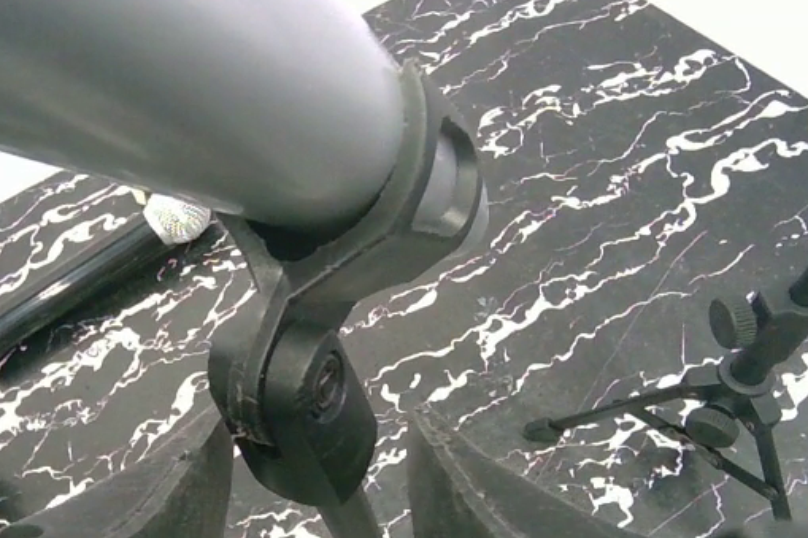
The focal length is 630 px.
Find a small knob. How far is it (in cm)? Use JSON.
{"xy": [731, 315], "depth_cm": 23.4}
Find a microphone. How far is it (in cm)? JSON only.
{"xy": [135, 248], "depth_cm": 51.4}
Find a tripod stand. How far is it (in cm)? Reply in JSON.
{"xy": [762, 330], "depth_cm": 23.8}
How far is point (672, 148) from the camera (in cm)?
47.9
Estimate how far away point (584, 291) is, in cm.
43.3
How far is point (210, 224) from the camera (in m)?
0.55
